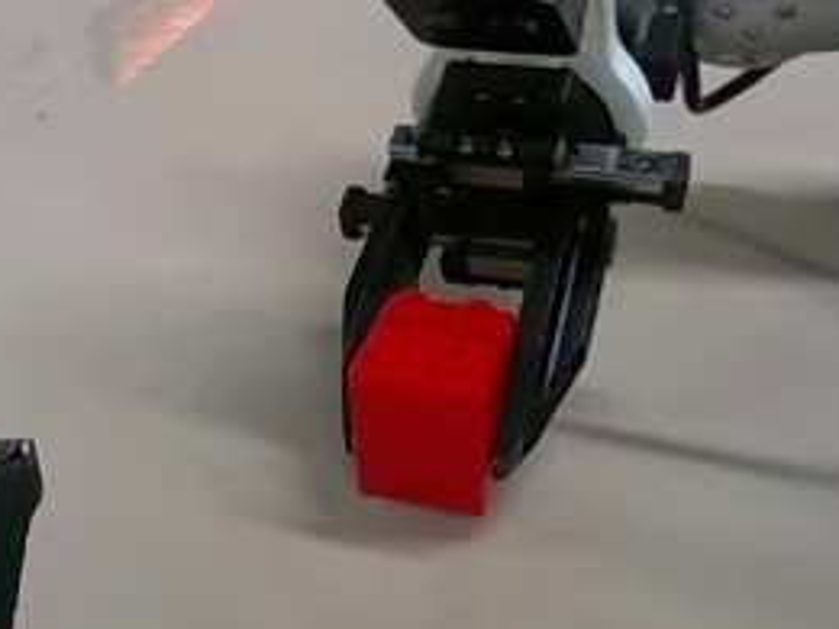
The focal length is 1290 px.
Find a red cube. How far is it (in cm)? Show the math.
Pixel: (427, 372)
Edges: (408, 501), (441, 301)
Size in pixels = sqrt((441 - 408)^2 + (501 - 301)^2) = 203 px
Physical size ≈ 4.6 cm
Distance from the camera = focal length * physical size / size in pixels = 1290 * 4.6 / 203 = 29.2 cm
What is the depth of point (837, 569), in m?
0.28
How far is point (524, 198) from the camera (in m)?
0.32
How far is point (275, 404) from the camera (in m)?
0.34
